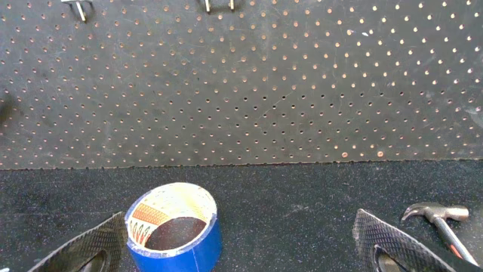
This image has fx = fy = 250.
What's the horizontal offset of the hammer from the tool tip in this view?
20.8 cm right

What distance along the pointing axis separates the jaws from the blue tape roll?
approximately 6.7 cm

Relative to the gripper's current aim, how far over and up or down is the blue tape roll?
4.1 cm left, 12.0 cm down

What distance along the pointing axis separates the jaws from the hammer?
approximately 12.5 cm

